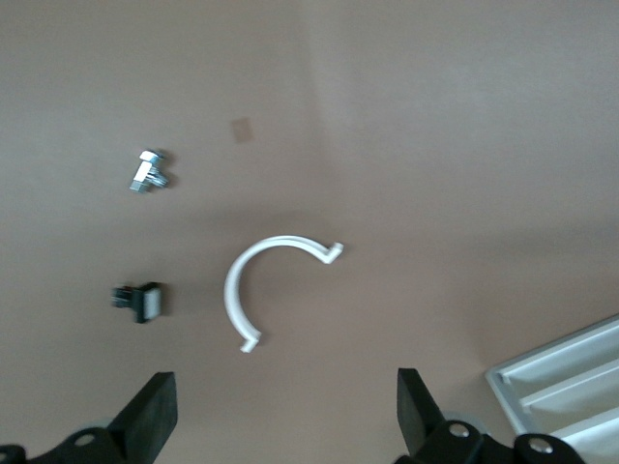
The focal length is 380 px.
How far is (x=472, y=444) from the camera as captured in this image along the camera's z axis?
0.098 metres

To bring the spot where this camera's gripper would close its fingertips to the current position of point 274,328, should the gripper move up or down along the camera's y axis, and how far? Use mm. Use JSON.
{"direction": "down", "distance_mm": 68}

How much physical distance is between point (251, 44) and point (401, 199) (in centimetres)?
26.4

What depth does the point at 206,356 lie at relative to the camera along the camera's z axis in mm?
547

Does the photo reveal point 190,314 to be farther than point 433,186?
Yes

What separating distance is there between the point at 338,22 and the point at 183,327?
1.480 ft

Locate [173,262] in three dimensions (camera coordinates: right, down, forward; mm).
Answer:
(-192, 36, 517)

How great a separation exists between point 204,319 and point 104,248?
17.0 centimetres

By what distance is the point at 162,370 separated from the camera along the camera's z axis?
1.833ft

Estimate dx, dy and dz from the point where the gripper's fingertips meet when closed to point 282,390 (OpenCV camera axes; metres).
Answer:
(-0.033, 0.165, 0.387)

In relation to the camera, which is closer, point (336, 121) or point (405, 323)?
point (336, 121)

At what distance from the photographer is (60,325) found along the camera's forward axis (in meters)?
0.550

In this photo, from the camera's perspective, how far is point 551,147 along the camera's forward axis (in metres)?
0.453

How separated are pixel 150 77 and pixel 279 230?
0.818 feet

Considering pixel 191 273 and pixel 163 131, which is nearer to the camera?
pixel 163 131

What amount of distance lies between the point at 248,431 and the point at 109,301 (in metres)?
0.285

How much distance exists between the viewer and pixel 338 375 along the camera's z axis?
0.540 m

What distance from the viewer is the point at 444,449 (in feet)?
0.315

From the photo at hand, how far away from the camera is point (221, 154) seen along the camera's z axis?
0.480 m

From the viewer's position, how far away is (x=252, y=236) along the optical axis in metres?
0.502

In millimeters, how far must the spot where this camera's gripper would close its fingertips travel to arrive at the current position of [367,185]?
347

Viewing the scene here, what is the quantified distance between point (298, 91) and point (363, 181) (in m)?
0.136

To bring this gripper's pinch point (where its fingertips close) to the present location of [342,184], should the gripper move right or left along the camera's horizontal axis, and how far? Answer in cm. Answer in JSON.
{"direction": "right", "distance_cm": 4.9}

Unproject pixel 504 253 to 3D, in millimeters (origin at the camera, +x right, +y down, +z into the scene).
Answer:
(250, 23, 485)

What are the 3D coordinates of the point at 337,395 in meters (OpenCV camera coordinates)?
(0.036, 0.234, 0.548)
